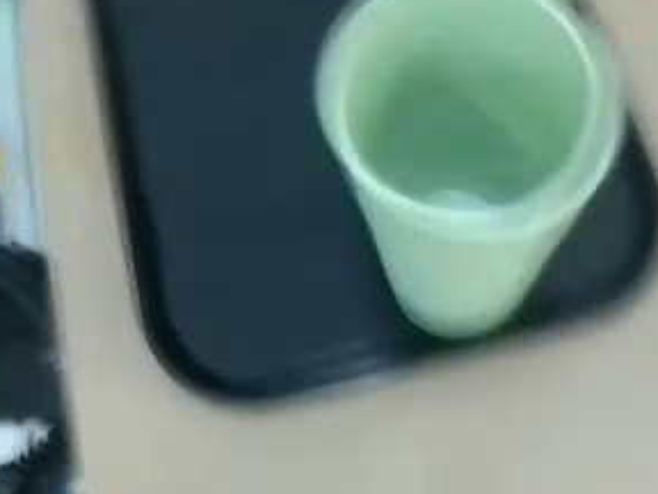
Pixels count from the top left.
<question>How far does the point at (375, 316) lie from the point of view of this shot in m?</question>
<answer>It's about 0.39 m away.</answer>
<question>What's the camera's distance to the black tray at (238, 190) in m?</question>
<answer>Roughly 0.42 m from the viewpoint.</answer>
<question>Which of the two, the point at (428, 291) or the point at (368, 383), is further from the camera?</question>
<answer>The point at (368, 383), I'd say.</answer>
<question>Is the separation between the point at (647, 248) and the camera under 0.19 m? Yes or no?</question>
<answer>No</answer>
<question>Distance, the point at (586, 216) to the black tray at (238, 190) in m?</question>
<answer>0.17 m</answer>
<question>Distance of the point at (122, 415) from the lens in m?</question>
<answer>About 0.39 m from the camera.</answer>
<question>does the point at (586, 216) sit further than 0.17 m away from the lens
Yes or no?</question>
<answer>Yes</answer>
